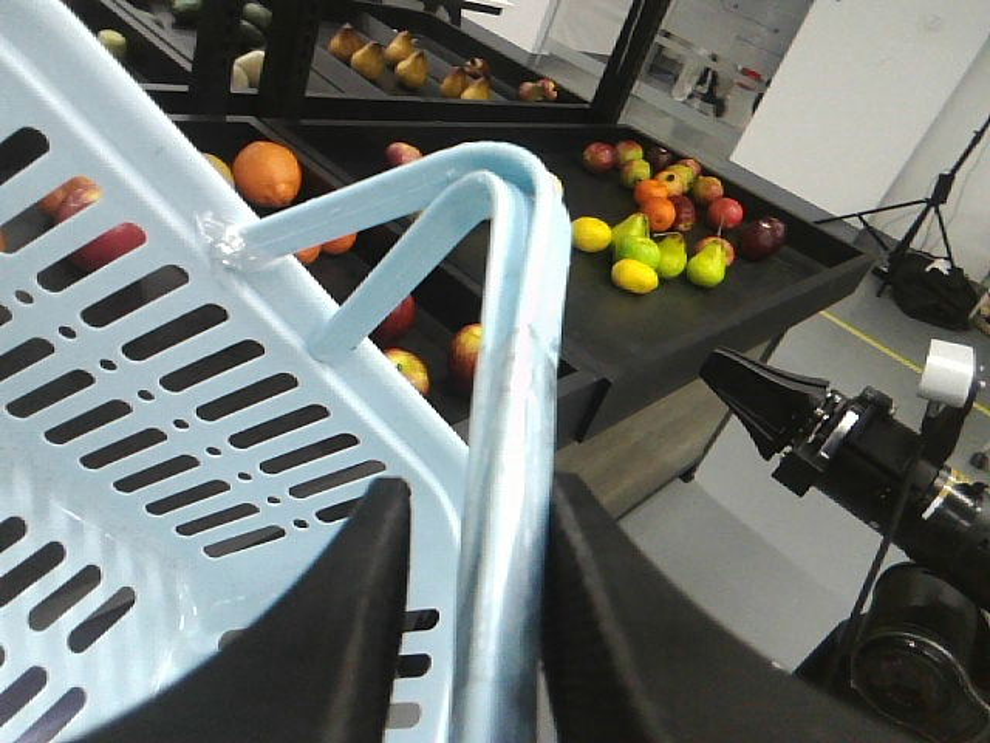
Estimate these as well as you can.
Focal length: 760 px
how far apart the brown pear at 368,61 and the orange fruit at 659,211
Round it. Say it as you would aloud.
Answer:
thirty-one inches
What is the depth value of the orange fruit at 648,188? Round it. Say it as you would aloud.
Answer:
sixty-six inches
